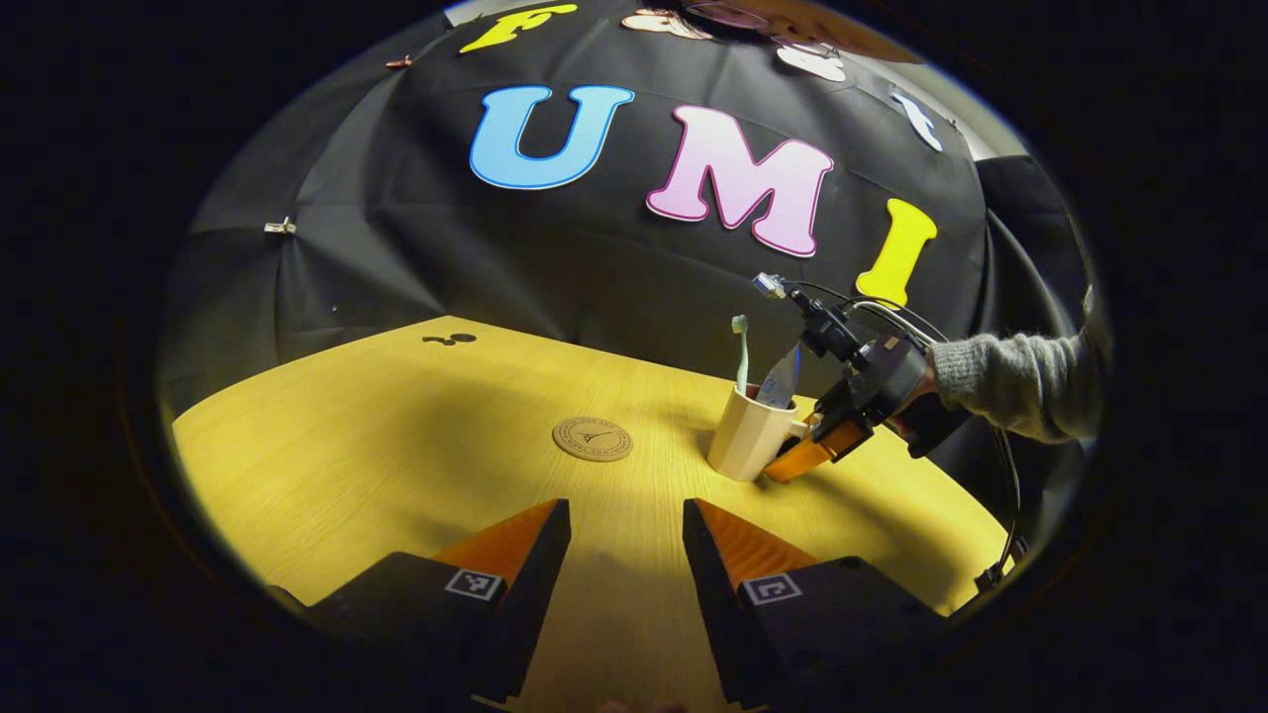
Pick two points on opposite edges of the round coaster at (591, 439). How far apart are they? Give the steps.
True size ≈ 9.2 cm
Opposite edges: (552, 432), (631, 445)
Apparent size = √((631 − 552)² + (445 − 432)²) = 80 px
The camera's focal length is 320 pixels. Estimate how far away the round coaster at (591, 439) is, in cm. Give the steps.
Distance = focal length × true size ÷ apparent size = 320 × 9.2 ÷ 80 = 36.8 cm
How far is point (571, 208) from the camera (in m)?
0.538
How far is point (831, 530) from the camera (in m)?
0.246
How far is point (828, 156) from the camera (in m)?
0.434
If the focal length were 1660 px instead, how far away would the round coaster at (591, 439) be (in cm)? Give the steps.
Distance = focal length × true size ÷ apparent size = 1660 × 9.2 ÷ 80 = 190.9 cm
